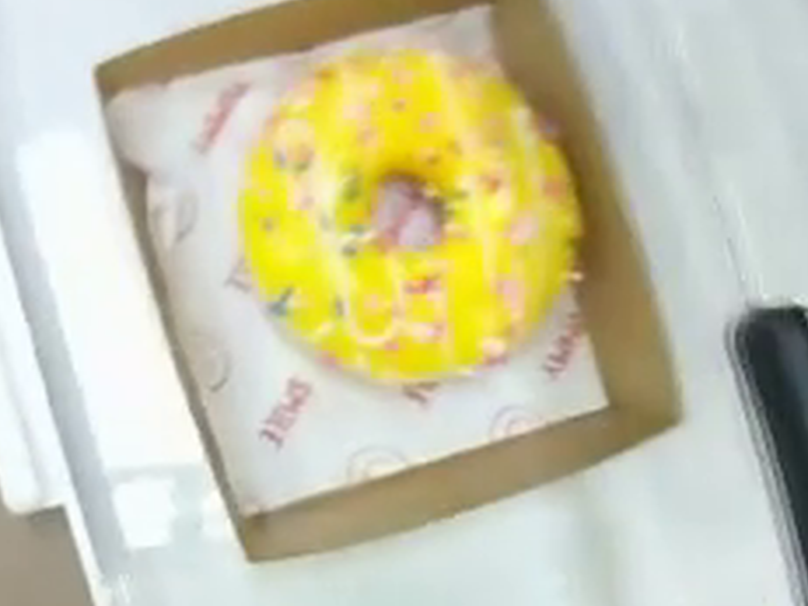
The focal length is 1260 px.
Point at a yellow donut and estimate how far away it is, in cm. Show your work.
Location: (442, 124)
Edge pixels: (243, 215), (578, 215)
Size in the image = 578 - 243 = 335 px
Actual size ≈ 9.2 cm
Depth = focal length · actual size / size in the image = 1260 · 9.2 / 335 = 34.6 cm
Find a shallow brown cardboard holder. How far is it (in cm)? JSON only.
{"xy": [463, 481], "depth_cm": 34.7}
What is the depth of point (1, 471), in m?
0.334
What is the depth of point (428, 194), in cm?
34.4
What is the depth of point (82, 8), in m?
0.366
